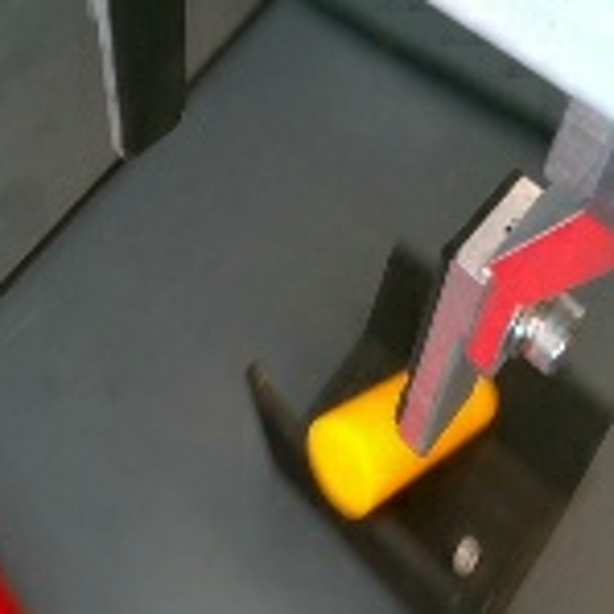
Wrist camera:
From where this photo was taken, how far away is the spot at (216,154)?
It's 17.6 in away.
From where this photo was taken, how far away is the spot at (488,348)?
It's 4.4 in away.
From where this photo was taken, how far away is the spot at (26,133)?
It's 16.5 in away.
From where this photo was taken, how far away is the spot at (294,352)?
It's 14.6 in away.
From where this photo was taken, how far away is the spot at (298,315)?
It's 15.0 in away.
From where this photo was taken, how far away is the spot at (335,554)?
It's 12.5 in away.
